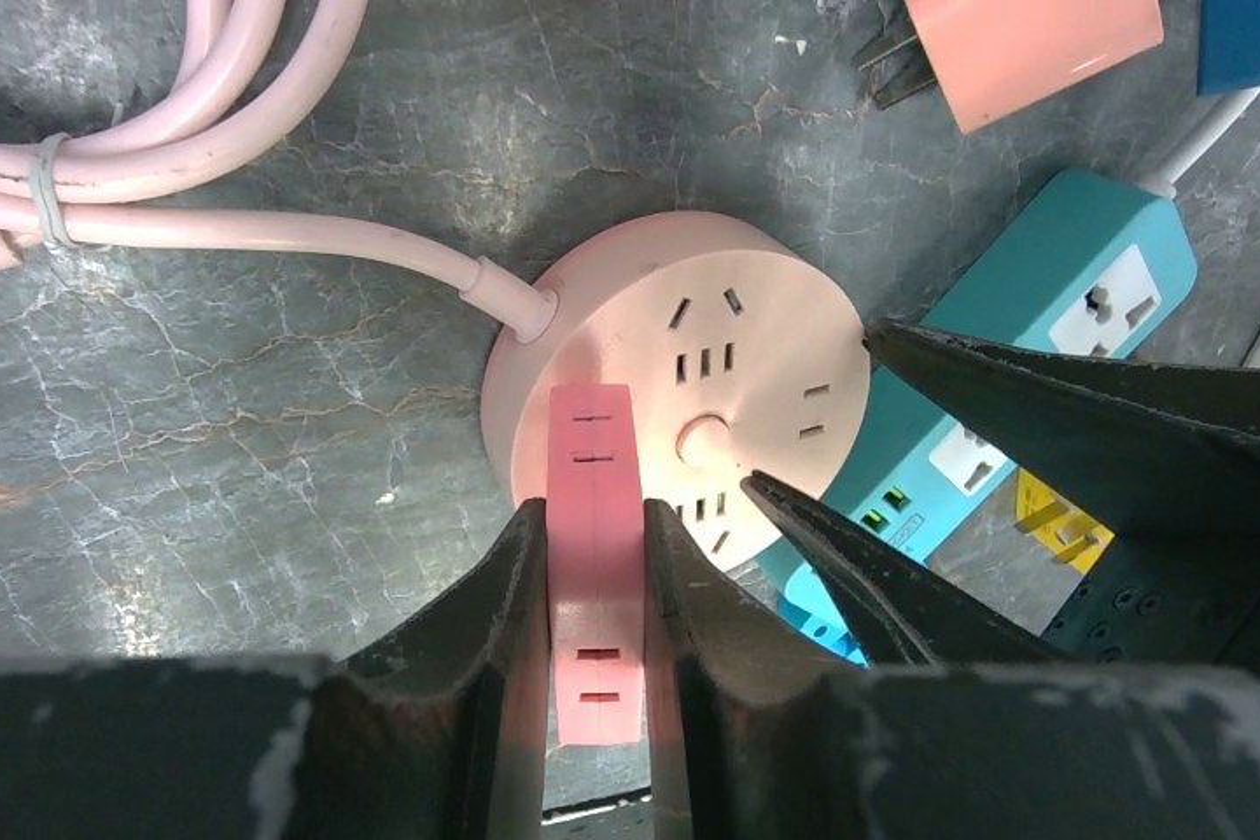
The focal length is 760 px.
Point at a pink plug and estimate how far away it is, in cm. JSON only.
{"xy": [597, 552], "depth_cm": 12.4}
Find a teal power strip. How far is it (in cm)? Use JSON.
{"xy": [1082, 275], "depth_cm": 21.1}
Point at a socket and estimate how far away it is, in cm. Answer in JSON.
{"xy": [700, 319], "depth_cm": 17.1}
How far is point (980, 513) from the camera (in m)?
0.31
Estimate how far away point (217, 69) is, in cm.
13.1
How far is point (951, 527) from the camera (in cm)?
25.0
